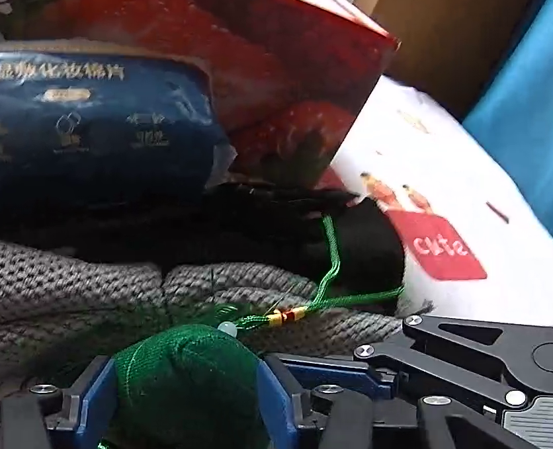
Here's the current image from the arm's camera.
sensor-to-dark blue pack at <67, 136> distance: 17 cm
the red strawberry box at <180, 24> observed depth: 25 cm
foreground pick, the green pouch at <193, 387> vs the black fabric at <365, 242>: the green pouch
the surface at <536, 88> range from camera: 58 cm
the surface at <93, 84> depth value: 19 cm
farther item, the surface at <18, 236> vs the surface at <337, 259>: the surface at <337, 259>
